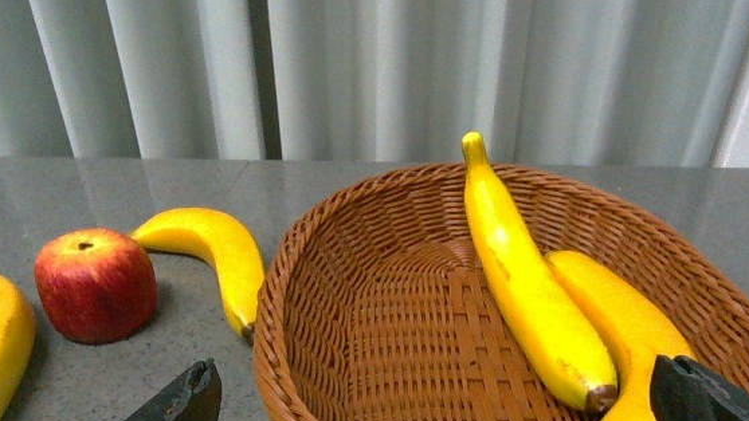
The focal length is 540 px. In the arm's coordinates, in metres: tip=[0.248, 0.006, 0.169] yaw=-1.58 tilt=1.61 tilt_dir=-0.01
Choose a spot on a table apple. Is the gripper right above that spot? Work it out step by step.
Table apple: at (94, 283)
Going straight down, the gripper lands: below the picture
Offset right in the picture: about -0.183 m
Offset up in the picture: about 0.197 m
Picture right, in the arm's axes = (cos(yaw), sin(yaw)) = (cos(-1.58), sin(-1.58)) = (-0.009, -1.000)
Picture up, in the arm's axes = (-sin(yaw), cos(yaw)) = (1.000, -0.009)
Move = offset right * picture right + offset up * picture up = -0.183 * (-0.009, -1.000) + 0.197 * (1.000, -0.009) = (0.199, 0.181) m
Goal = tip + move = (0.248, 0.006) + (0.199, 0.181) = (0.447, 0.187) m
Length of the move = sqrt(0.199^2 + 0.181^2) = 0.269 m
Lined up (within 0.02 m)? 0.269 >= 0.02, so no
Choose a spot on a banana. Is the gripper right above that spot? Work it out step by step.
Banana: at (208, 252)
Going straight down, the gripper lands: below the picture
Offset right in the picture: about -0.139 m
Offset up in the picture: about 0.276 m
Picture right, in the arm's axes = (cos(yaw), sin(yaw)) = (cos(-1.58), sin(-1.58)) = (-0.009, -1.000)
Picture up, in the arm's axes = (-sin(yaw), cos(yaw)) = (1.000, -0.009)
Move = offset right * picture right + offset up * picture up = -0.139 * (-0.009, -1.000) + 0.276 * (1.000, -0.009) = (0.277, 0.137) m
Goal = tip + move = (0.248, 0.006) + (0.277, 0.137) = (0.525, 0.143) m
Length of the move = sqrt(0.277^2 + 0.137^2) = 0.309 m
Lined up (within 0.02 m)? 0.309 >= 0.02, so no
